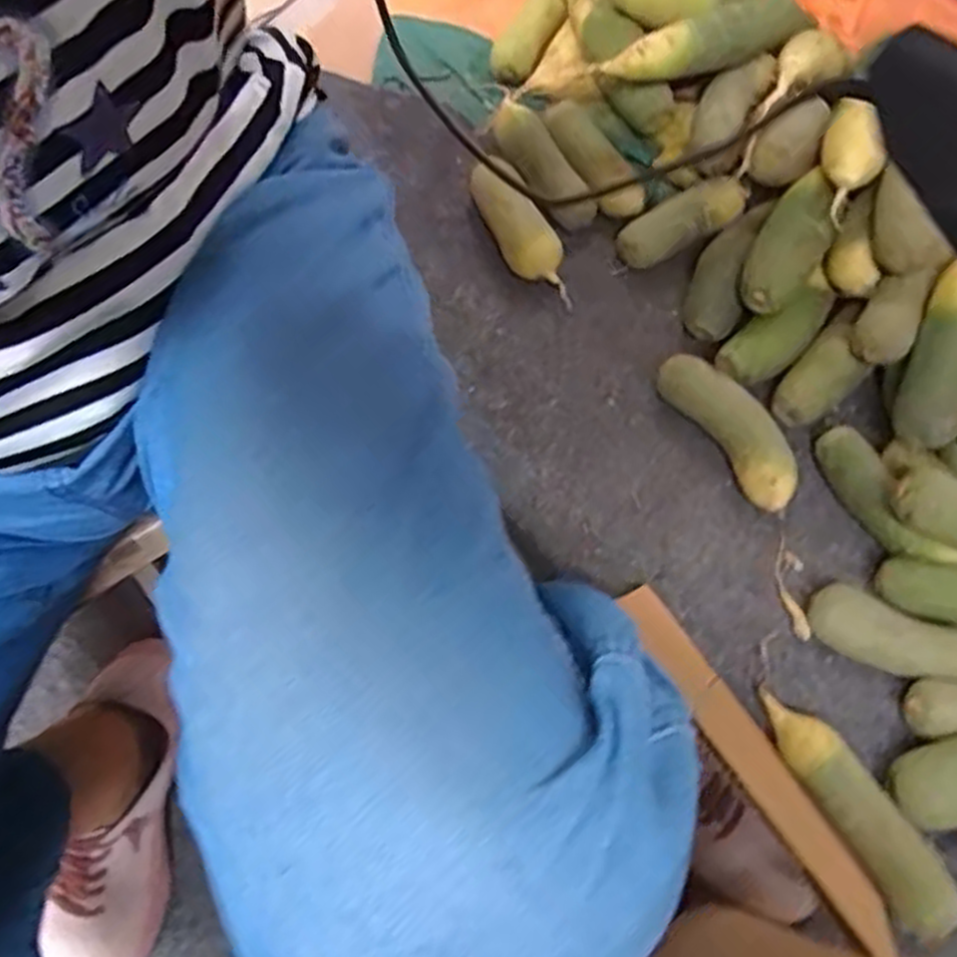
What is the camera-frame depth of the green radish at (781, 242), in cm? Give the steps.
Edges: (828, 180), (751, 311)
True span across the view ≈ 13.1 cm
Span in pixels = sqrt((828 - 751)^2 + (311 - 180)^2) = 152 px
Focal length ≈ 800 px
Distance from the camera = focal length * true span / span in pixels = 800 * 13.1 / 152 = 68.9 cm
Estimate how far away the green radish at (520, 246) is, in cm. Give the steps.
Edges: (475, 164), (569, 312)
True span across the view ≈ 16.8 cm
Span in pixels = sqrt((569 - 475)^2 + (312 - 164)^2) = 175 px
Distance from the camera = focal length * true span / span in pixels = 800 * 16.8 / 175 = 76.8 cm
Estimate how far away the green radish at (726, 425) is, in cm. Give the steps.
Edges: (672, 356), (792, 498)
True span across the view ≈ 16.0 cm
Span in pixels = sqrt((792 - 672)^2 + (498 - 356)^2) = 186 px
Distance from the camera = focal length * true span / span in pixels = 800 * 16.0 / 186 = 68.8 cm
